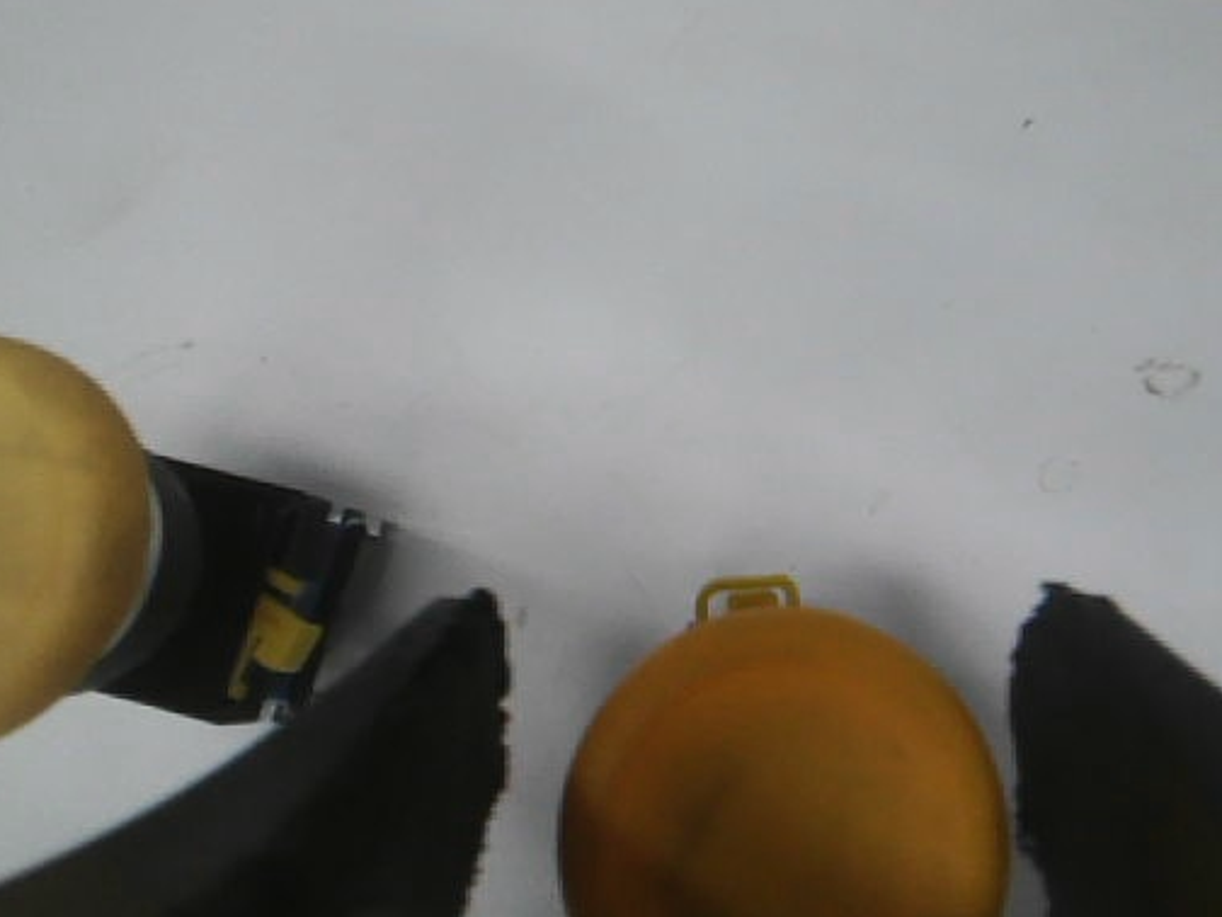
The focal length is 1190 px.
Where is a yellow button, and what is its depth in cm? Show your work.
Location: (69, 525)
Endpoints: (69, 362), (69, 687)
Span in pixels = 687 - 362 = 325 px
Physical span ≈ 2.9 cm
Depth = focal length × physical span / span in pixels = 1190 × 2.9 / 325 = 10.6 cm
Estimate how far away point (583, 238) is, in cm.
19.1
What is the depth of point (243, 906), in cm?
7.2
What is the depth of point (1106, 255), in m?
0.191
